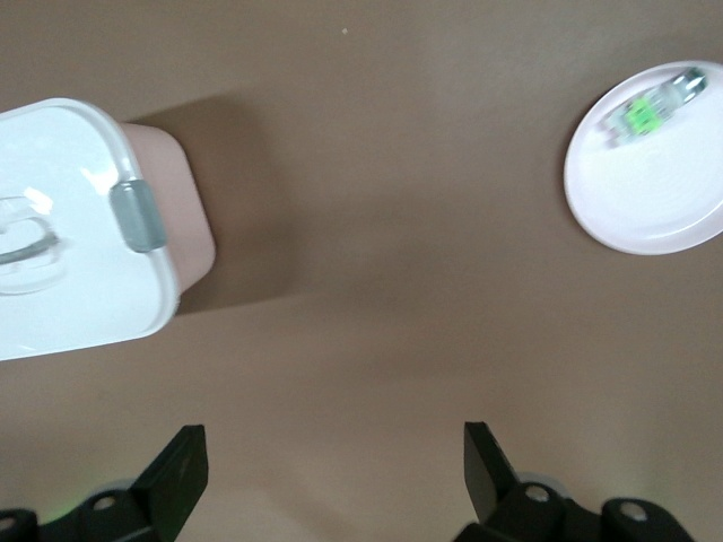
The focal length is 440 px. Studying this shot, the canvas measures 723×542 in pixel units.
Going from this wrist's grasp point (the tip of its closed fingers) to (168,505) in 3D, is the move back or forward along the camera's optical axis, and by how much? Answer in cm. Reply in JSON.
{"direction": "back", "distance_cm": 4.4}

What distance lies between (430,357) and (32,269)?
0.46 metres

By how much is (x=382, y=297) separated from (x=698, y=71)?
1.270 feet

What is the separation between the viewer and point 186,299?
603mm

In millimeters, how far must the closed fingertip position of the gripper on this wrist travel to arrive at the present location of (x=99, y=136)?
365

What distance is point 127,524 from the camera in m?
0.09

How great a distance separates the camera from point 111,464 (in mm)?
732

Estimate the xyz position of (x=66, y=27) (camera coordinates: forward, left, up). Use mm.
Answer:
(517, 356, 293)

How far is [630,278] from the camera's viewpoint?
48.4 cm

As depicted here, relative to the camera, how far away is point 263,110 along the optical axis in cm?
50.4

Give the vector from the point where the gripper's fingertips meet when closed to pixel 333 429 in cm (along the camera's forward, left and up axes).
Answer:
(45.9, 3.2, -16.4)

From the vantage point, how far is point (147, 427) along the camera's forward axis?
0.69 m

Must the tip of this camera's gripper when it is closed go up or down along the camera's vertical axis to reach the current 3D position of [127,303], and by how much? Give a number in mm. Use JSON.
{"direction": "up", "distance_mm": 29}

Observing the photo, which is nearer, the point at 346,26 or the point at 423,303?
the point at 346,26

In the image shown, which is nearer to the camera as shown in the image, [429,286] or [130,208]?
[130,208]

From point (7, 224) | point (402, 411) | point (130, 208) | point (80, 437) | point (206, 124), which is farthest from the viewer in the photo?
point (80, 437)

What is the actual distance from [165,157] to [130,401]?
41.2cm

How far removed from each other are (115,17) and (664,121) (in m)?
0.60

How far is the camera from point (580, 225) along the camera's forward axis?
0.48 m

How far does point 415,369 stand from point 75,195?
425 mm

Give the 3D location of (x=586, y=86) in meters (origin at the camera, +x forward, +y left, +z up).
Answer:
(0.436, -0.224, 0.188)

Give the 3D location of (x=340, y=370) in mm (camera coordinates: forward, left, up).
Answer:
(591, 32, -133)

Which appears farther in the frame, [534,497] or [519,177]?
[519,177]

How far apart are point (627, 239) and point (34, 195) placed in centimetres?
60.4

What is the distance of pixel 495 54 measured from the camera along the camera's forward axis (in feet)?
1.45

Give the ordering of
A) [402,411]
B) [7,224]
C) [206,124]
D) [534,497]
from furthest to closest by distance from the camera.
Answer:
[402,411], [206,124], [7,224], [534,497]

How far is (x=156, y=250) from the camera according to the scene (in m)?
0.42
